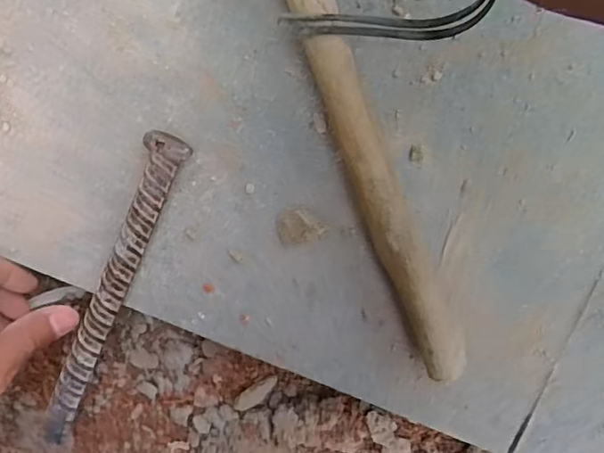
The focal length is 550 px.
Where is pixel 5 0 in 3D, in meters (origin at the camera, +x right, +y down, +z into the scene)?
(-0.162, -0.123, 0.298)

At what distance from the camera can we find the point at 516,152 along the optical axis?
1.099 feet

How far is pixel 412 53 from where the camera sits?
32.2 cm

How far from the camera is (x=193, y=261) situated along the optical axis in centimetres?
32.4

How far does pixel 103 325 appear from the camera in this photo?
0.312 metres

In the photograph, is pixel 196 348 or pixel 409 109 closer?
pixel 409 109

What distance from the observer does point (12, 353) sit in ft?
0.946

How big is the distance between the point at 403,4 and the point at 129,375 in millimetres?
299

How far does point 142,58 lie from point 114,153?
56mm

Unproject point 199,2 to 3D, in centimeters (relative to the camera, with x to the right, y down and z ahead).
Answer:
(-5.8, -12.6, 30.7)

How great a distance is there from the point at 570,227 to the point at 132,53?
285 millimetres

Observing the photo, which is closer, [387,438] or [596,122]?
[596,122]

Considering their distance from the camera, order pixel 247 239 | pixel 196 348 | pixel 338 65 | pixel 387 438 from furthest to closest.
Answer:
pixel 387 438
pixel 196 348
pixel 247 239
pixel 338 65

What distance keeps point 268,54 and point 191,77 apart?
46 millimetres

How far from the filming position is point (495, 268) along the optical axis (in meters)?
0.346

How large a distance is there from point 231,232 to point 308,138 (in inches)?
2.83

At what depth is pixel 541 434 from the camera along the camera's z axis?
355 mm

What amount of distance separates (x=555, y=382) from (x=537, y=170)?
137 mm

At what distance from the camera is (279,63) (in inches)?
12.38

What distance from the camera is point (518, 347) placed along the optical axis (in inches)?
13.88

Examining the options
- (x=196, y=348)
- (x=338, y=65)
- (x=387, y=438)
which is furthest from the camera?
(x=387, y=438)

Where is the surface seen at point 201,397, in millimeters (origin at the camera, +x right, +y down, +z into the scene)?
(-70, 120, 383)

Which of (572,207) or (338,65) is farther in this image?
(572,207)
